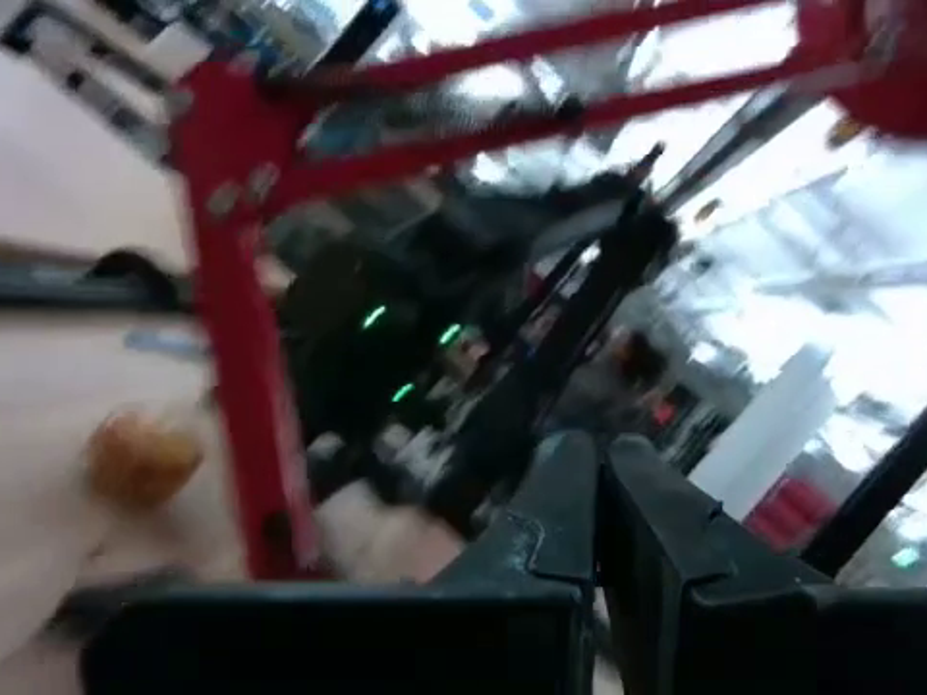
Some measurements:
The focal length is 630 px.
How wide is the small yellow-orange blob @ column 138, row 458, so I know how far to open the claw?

5.9 centimetres

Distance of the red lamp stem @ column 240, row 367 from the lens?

21.1 centimetres

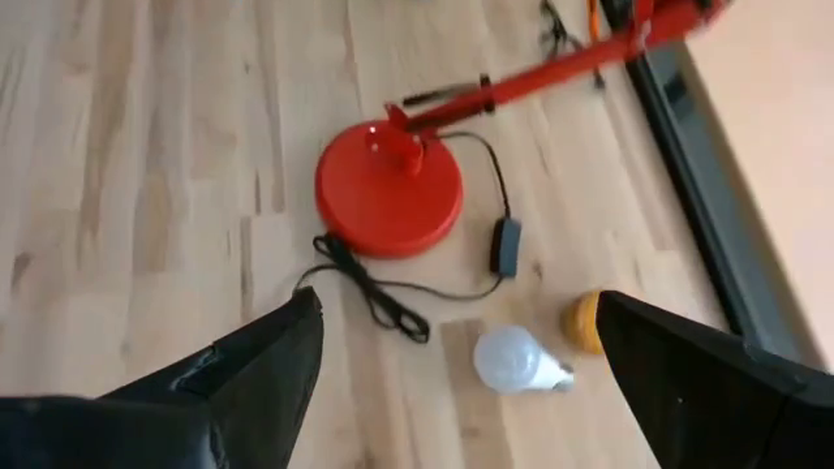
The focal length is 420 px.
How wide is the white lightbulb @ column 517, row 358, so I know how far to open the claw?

7.2 centimetres

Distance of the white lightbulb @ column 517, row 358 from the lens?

35.7 centimetres

